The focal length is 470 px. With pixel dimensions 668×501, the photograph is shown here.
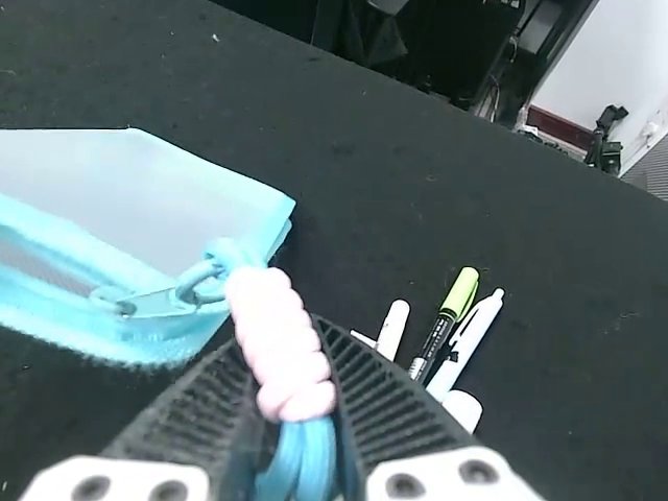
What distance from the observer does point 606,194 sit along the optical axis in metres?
0.379

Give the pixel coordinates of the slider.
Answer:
(157, 302)

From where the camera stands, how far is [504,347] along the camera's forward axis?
291 millimetres

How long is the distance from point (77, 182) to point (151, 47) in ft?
0.481

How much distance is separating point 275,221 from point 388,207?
0.270 ft

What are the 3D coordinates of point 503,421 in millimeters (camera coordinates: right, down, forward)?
(98, 98, 266)

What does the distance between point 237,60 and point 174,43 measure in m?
0.053

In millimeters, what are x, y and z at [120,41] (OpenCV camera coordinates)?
(-166, -164, 380)

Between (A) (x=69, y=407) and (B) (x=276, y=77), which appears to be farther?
(B) (x=276, y=77)

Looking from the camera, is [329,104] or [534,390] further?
[329,104]

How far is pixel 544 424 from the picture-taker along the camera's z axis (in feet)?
0.882

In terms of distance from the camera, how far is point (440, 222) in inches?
13.17

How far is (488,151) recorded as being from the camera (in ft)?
1.253

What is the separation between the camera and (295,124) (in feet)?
1.186

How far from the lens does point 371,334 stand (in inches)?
11.06

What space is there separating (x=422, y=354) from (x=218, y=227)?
0.482 ft

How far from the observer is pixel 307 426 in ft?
0.320
